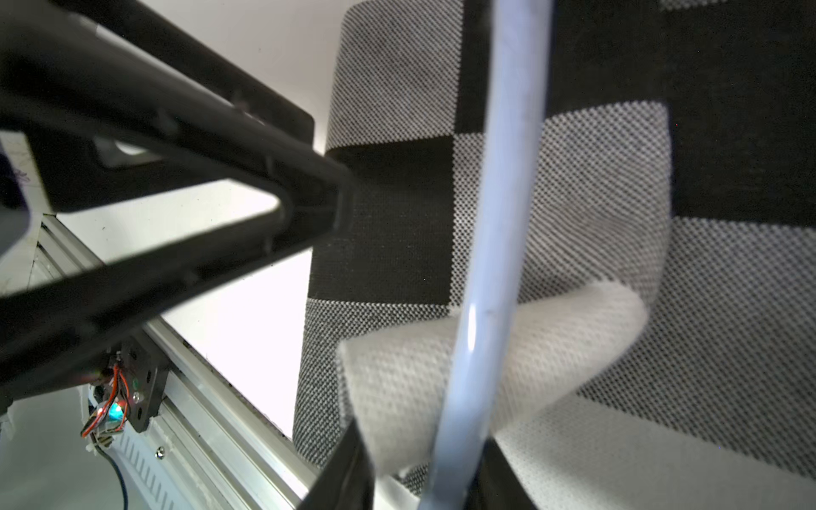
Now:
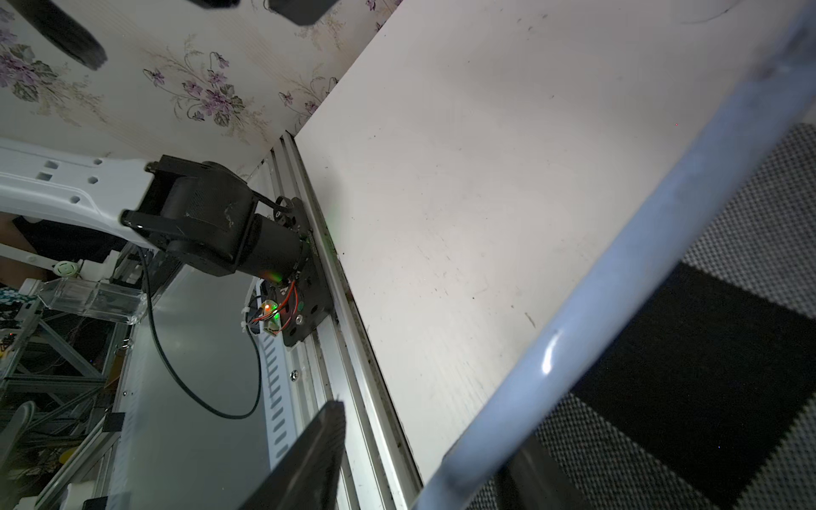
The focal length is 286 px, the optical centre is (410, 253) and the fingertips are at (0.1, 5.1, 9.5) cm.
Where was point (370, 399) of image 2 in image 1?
[245, 426]
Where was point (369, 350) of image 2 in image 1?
[221, 377]
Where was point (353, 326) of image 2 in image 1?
[200, 366]
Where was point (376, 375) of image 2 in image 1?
[239, 396]
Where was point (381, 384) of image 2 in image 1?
[247, 402]
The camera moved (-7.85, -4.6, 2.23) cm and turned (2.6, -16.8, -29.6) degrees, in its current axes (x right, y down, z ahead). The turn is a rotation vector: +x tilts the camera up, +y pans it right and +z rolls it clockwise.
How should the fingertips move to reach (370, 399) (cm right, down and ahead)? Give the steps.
Same point in image 1: (245, 426)
Lens distortion: small
Without the rotation = (245, 426) rotated by (-2.6, 16.8, 29.6) degrees = (282, 344)
Disparity in x = 282 − 370 = -88 px
Pixels from centre = 282 − 410 = -128 px
Depth = (focal length × move right − pixels from centre × move ahead) ÷ disparity = (286 × (-7.85) − (-128) × 2.23) ÷ (-88) = (-2245.1 − (-285.44)) ÷ (-88) = -1959.66 ÷ (-88) = 22.3 cm
Right of the camera ≈ -3.1 cm
Down from the camera ≈ 10.6 cm
From the fingertips = (right, down, depth) − fingertips = (-3.1, 10.6, 22.3) − (0.1, 5.1, 9.5) = (-3.2, 5.5, 12.8) cm
Between the fingers? no
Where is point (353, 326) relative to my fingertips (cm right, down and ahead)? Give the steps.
Same point in image 1: (200, 366)
Lens distortion: small
Without the rotation = (200, 366) rotated by (-2.6, 16.8, 29.6) degrees = (280, 279)
Disparity in x = 280 − 353 = -73 px
Pixels from centre = 280 − 410 = -130 px
Depth = (focal length × move right − pixels from centre × move ahead) ÷ disparity = (286 × (-7.85) − (-130) × 2.23) ÷ (-73) = (-2245.1 − (-289.9)) ÷ (-73) = -1955.2 ÷ (-73) = 26.8 cm
Right of the camera ≈ -5.4 cm
Down from the camera ≈ 6.4 cm
From the fingertips = (right, down, depth) − fingertips = (-5.4, 6.4, 26.8) − (0.1, 5.1, 9.5) = (-5.5, 1.3, 17.3) cm
Between the fingers? no
